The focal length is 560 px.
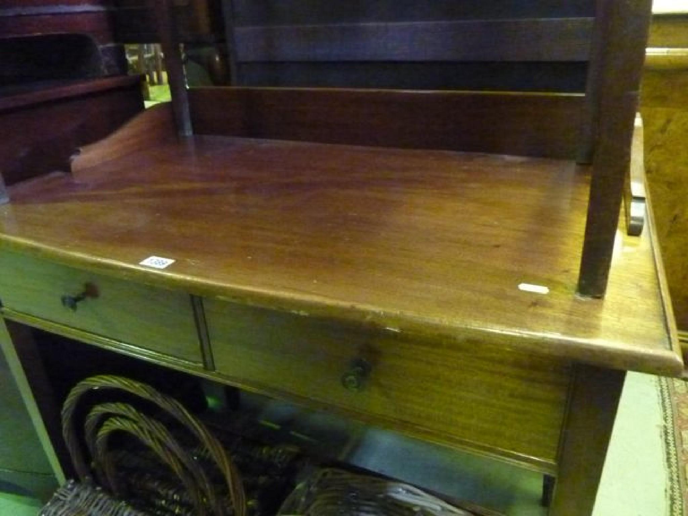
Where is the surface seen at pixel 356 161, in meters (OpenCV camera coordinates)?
(0.02, -0.16, 0.94)

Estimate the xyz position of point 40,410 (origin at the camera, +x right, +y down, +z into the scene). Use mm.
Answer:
(-518, 260, 958)

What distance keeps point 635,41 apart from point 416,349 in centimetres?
32

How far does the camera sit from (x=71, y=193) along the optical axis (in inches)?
33.6

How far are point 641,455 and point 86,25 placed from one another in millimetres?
1529

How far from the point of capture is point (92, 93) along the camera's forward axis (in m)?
1.10

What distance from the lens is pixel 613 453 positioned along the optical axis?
1.22 m

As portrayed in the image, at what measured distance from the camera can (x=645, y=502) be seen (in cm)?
110

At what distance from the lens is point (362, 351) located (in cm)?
57

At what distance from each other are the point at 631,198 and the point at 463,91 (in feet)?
1.38

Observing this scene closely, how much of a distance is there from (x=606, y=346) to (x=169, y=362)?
512 mm

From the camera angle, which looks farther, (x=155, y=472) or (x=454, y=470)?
(x=454, y=470)

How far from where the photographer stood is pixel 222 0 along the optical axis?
3.70 feet

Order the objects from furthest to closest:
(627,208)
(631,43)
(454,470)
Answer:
(454,470), (627,208), (631,43)

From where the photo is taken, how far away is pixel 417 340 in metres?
0.54

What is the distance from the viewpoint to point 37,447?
42.3 inches

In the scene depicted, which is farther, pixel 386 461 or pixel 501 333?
pixel 386 461

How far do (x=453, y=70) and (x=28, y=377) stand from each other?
893 mm

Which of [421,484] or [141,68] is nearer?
[421,484]

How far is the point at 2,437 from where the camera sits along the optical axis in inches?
43.1

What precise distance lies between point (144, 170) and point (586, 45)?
748mm

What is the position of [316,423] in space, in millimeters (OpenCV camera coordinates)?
(-68, 406, 1377)

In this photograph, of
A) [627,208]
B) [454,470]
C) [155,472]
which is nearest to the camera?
[627,208]
